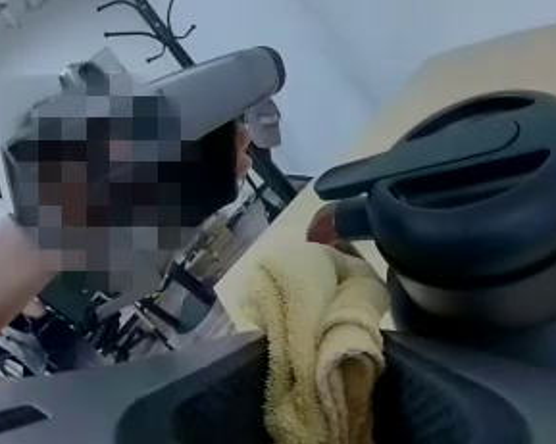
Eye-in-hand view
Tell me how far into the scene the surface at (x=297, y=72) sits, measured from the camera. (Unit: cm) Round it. That's 171 centimeters.
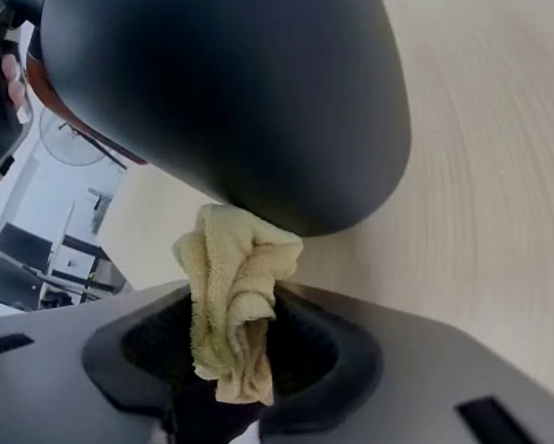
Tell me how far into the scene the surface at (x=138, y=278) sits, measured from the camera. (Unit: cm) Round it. That's 28 centimeters.
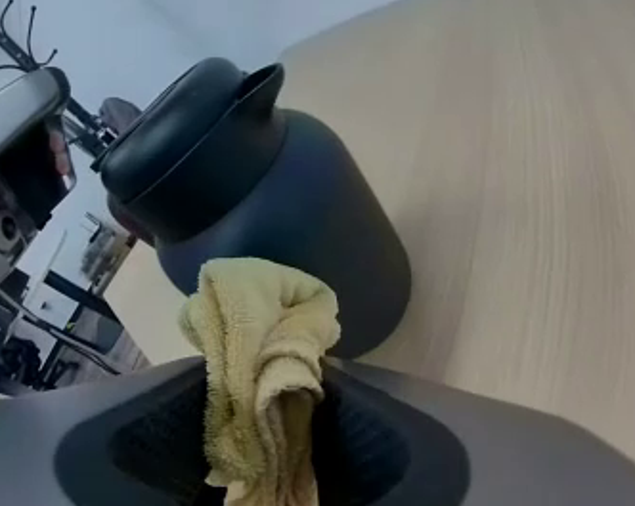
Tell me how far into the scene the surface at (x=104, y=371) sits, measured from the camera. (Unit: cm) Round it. That's 191 centimeters.
